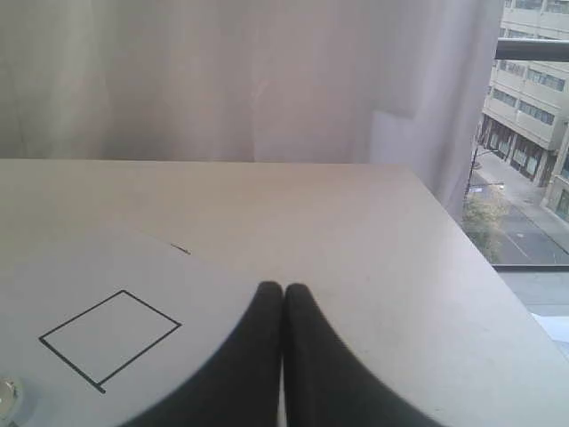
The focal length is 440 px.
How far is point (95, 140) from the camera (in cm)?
73.3
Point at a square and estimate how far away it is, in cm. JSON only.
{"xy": [100, 342], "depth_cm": 37.2}
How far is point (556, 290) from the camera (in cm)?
138.5
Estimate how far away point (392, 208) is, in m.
0.58
